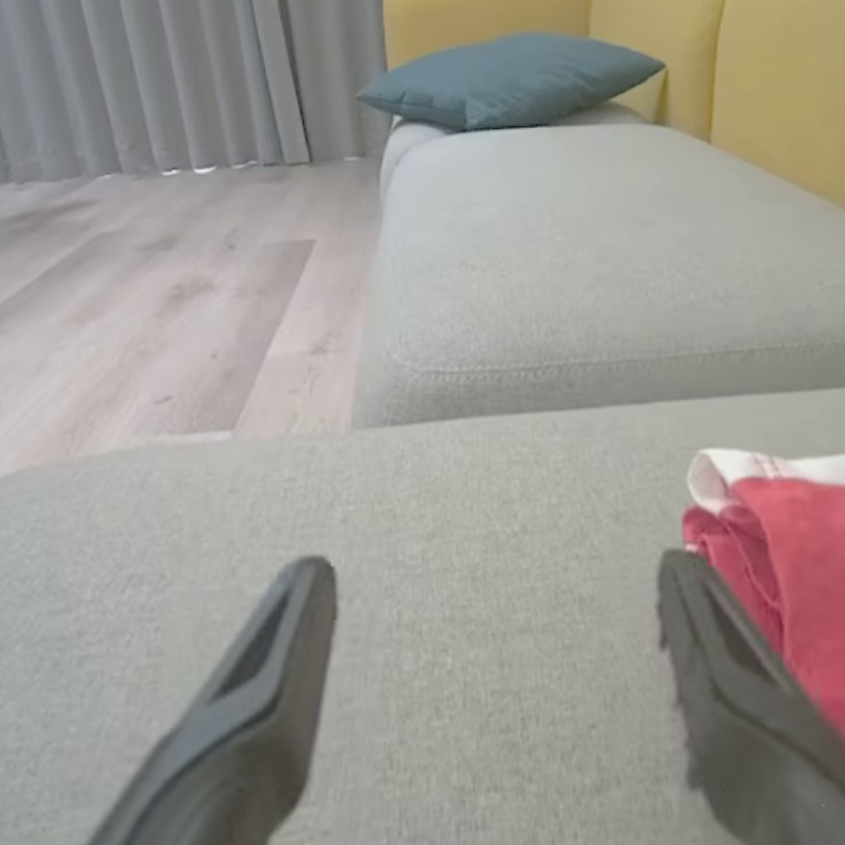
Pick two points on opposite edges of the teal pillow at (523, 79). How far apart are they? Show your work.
Actual size ≈ 64.3 cm
Edges: (360, 100), (660, 62)
Apparent size = sqrt((660 - 360)^2 + (100 - 62)^2) = 302 px
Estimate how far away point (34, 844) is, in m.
0.238
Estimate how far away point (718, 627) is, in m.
0.091
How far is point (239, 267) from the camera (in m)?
2.143
